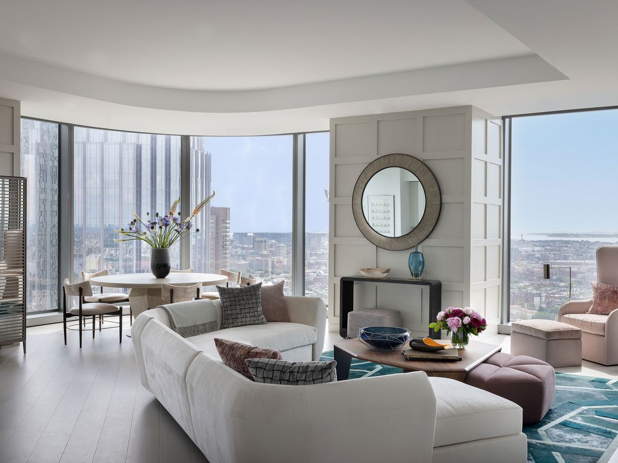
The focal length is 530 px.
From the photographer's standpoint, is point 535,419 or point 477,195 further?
point 477,195

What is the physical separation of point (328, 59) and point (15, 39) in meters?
2.76

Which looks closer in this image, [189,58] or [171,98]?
[189,58]

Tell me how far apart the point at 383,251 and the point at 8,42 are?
4.30m

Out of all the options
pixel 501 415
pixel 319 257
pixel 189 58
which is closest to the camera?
pixel 501 415

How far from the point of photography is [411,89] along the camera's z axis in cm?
541

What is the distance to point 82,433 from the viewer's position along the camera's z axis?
3.27 m

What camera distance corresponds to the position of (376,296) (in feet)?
20.8

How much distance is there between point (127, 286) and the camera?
17.9ft

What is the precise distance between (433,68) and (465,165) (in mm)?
1101

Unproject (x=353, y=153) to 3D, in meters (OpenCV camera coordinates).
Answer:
(0.54, -0.95, 6.44)

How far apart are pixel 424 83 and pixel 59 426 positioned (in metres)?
4.34

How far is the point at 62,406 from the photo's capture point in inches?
148

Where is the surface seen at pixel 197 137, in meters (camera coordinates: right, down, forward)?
(-1.64, -1.39, 7.89)

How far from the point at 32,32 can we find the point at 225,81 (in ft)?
6.47

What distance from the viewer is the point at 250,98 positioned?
6236mm

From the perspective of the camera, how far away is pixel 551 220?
6.15 meters

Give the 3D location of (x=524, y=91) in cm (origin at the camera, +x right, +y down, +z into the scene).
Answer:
(213, -138, 519)

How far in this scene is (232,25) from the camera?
427 cm

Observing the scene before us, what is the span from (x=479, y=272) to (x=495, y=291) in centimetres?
54

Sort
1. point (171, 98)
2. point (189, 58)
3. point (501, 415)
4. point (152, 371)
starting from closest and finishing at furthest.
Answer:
point (501, 415)
point (152, 371)
point (189, 58)
point (171, 98)

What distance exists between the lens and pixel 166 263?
607 cm

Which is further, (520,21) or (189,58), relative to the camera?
(189,58)
